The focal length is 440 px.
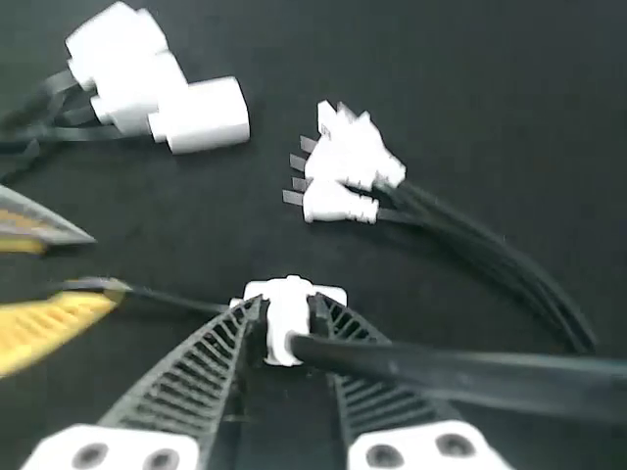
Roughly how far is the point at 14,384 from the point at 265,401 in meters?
0.119

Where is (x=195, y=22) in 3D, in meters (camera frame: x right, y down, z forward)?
(-0.074, -0.136, 0.293)

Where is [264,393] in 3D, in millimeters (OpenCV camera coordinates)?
(-21, 77, 208)

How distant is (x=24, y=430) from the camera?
203 mm

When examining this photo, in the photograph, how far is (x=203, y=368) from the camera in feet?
0.309

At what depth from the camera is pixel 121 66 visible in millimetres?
250

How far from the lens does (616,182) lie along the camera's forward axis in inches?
9.84

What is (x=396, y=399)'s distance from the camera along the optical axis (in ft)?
0.281

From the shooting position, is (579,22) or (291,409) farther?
(579,22)

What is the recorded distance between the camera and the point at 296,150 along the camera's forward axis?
25.7 cm

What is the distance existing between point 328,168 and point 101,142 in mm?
134

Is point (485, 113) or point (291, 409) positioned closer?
point (291, 409)

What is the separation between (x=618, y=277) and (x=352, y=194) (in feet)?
0.471

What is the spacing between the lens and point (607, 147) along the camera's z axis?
25.8cm

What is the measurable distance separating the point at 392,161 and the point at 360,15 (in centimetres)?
12.2

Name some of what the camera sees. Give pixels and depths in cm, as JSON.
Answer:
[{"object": "plug", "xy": [284, 344], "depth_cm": 11.9}]

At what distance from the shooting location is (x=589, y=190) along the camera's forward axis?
0.814 ft

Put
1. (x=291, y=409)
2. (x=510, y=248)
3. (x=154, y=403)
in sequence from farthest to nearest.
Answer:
1. (x=510, y=248)
2. (x=291, y=409)
3. (x=154, y=403)
